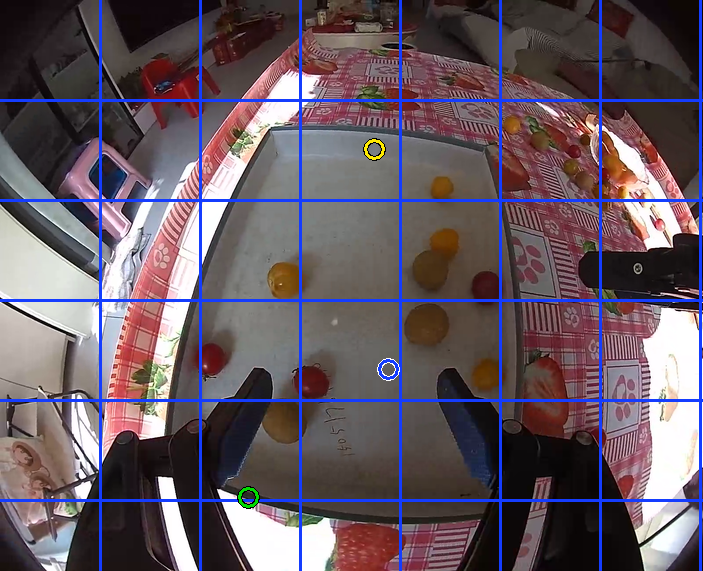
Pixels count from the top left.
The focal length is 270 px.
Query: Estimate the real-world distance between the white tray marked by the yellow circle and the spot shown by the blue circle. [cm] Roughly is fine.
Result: From the white tray marked by the yellow circle to the spot shown by the blue circle it is 20 cm.
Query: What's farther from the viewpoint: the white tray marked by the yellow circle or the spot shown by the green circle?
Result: Between the white tray marked by the yellow circle and the spot shown by the green circle, the greater distance from the camera belongs to the white tray marked by the yellow circle.
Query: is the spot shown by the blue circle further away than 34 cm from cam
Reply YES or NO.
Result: NO
